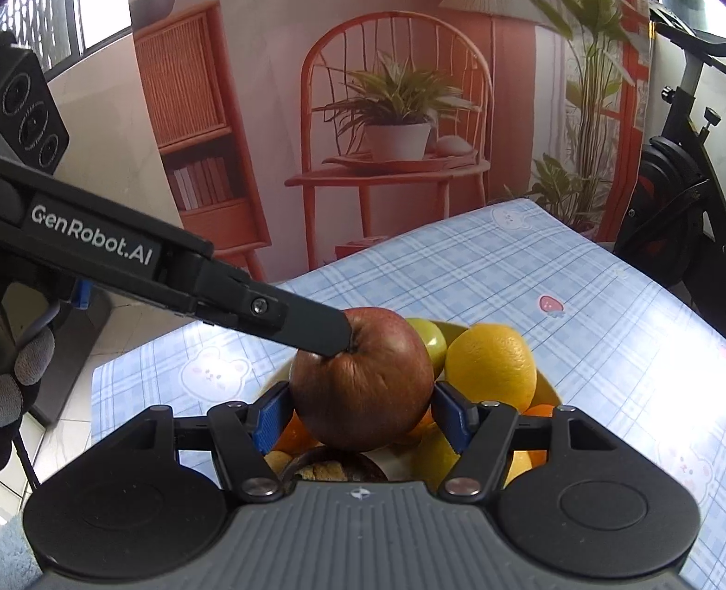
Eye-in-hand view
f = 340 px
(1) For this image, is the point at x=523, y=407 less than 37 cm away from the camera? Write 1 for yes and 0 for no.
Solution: 1
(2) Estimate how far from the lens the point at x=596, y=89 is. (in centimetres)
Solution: approximately 59.2 cm
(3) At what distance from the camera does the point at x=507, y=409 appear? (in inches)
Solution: approximately 3.5 in
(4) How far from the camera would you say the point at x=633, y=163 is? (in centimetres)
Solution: approximately 69.9 cm
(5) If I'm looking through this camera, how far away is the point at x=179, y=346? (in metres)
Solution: approximately 0.285 m
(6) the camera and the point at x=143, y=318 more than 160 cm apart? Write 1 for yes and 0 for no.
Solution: 0
